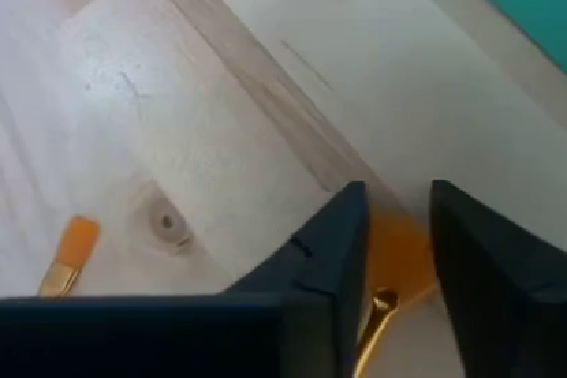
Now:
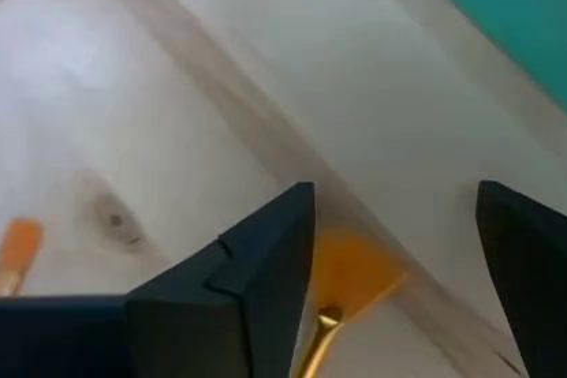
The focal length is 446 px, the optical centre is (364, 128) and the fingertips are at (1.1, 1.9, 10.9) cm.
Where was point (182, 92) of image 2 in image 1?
[232, 98]
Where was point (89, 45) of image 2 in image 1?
[147, 54]
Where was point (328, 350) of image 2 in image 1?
[382, 335]
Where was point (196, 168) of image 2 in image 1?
[245, 170]
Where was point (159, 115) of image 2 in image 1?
[211, 119]
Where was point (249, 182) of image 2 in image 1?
[293, 183]
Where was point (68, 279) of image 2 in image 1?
[121, 278]
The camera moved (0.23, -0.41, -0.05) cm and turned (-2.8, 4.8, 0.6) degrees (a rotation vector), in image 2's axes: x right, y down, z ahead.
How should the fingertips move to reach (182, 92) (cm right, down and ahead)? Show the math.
In image 1: (232, 98)
Lens distortion: small
Without the rotation = (232, 98) rotated by (2.8, -4.8, -0.6) degrees = (189, 76)
Shift in y = 76 - 92 = -16 px
Pixels from centre = 76 - 128 = -52 px
Depth = (focal length * move down - pixels from centre * move ahead) / shift = (446 * (-0.41) - (-52) * (-0.05)) / (-16) = (-182.86 - 2.6) / (-16) = -185.46 / (-16) = 11.6 cm
Right of the camera = (x - centre x) * depth / focal length = (182 - 364) * 11.6 / 446 = -4.7 cm
Down from the camera = (y - centre y) * depth / focal length = (92 - 128) * 11.6 / 446 = -0.9 cm
From the fingertips = (right, down, depth) - fingertips = (-4.7, -0.9, 11.6) - (1.1, 1.9, 10.9) = (-5.8, -2.8, 0.7) cm
Between the fingers? no
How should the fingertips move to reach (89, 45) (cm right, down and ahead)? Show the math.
In image 1: (147, 54)
Lens distortion: small
Without the rotation = (147, 54) rotated by (2.8, -4.8, -0.6) degrees = (95, 30)
Shift in y = 30 - 45 = -15 px
Pixels from centre = 30 - 128 = -98 px
Depth = (focal length * move down - pixels from centre * move ahead) / shift = (446 * (-0.41) - (-98) * (-0.05)) / (-15) = (-182.86 - 4.9) / (-15) = -187.76 / (-15) = 12.5 cm
Right of the camera = (x - centre x) * depth / focal length = (89 - 364) * 12.5 / 446 = -7.7 cm
Down from the camera = (y - centre y) * depth / focal length = (45 - 128) * 12.5 / 446 = -2.3 cm
From the fingertips = (right, down, depth) - fingertips = (-7.7, -2.3, 12.5) - (1.1, 1.9, 10.9) = (-8.8, -4.2, 1.6) cm
Between the fingers? no
